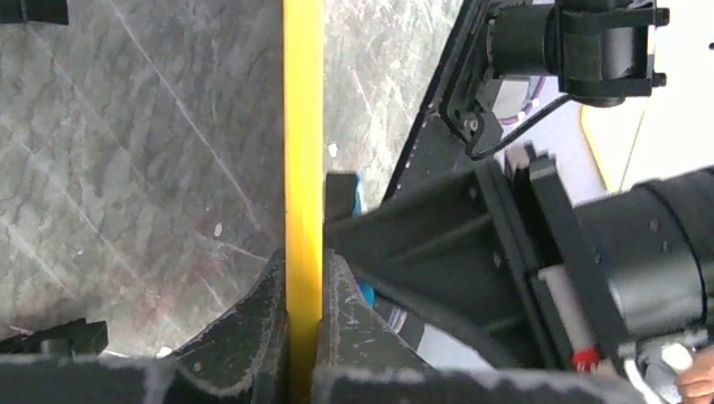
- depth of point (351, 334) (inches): 3
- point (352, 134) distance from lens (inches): 16
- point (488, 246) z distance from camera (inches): 9
